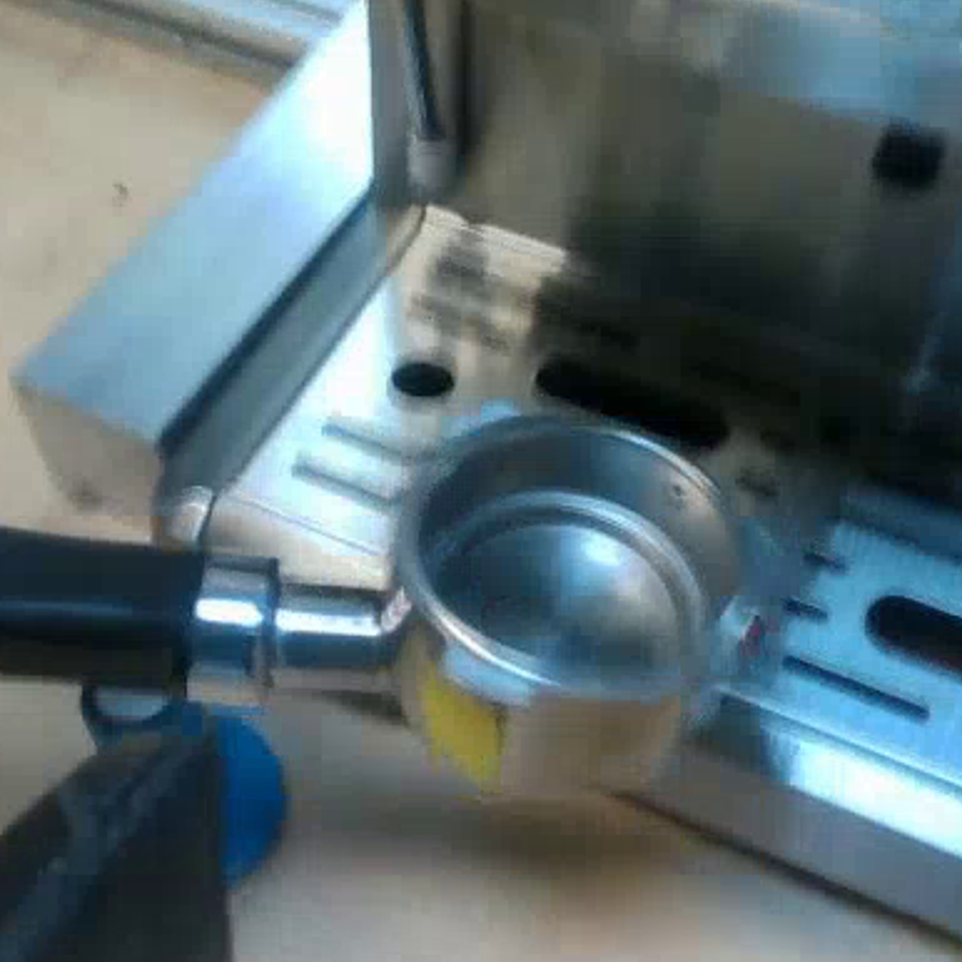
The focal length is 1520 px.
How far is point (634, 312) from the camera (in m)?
0.438
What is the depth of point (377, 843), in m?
0.402
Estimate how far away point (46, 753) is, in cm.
41.8
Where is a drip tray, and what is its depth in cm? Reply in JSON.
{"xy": [846, 758], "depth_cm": 35.5}
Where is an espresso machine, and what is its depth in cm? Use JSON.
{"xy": [905, 175], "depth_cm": 29.5}
